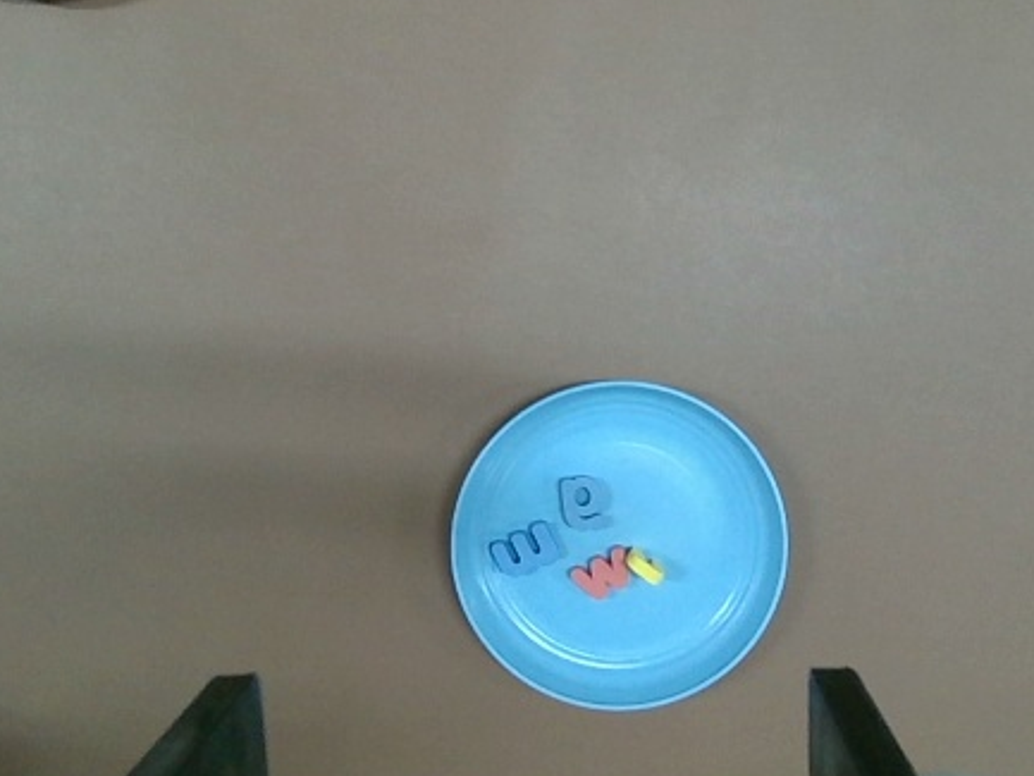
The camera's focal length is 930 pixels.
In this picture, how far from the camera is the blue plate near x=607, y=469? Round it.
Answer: That's 56 centimetres.
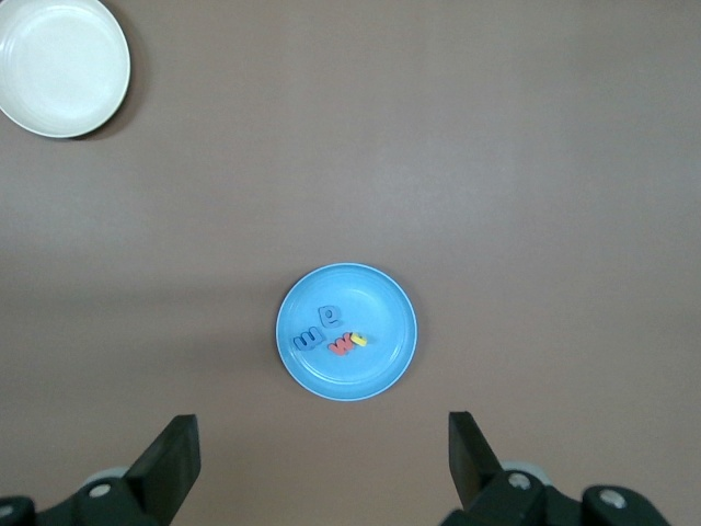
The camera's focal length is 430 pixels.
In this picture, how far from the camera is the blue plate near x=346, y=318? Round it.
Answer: That's 61 centimetres.
